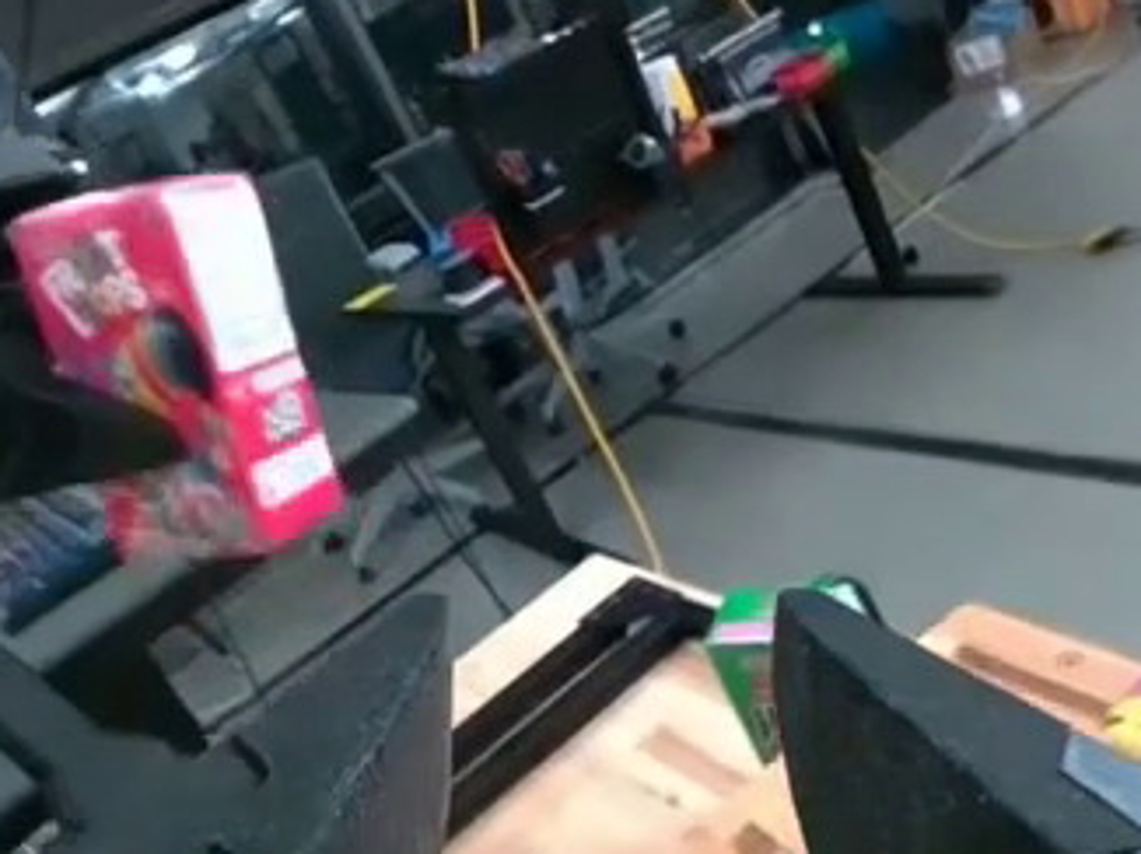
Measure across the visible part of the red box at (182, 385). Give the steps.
Real span ≈ 11.7 cm
Edges: (125, 186), (230, 553)
Apparent span = √((230 - 125)² + (553 - 186)²) = 382 px
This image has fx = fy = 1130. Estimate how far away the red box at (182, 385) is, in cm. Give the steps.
Depth = focal length × real span / apparent span = 1130 × 11.7 / 382 = 34.6 cm
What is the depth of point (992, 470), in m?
2.40
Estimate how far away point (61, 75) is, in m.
3.52
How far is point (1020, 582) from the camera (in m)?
2.04
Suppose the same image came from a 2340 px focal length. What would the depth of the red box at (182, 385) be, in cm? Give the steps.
Depth = focal length × real span / apparent span = 2340 × 11.7 / 382 = 71.7 cm
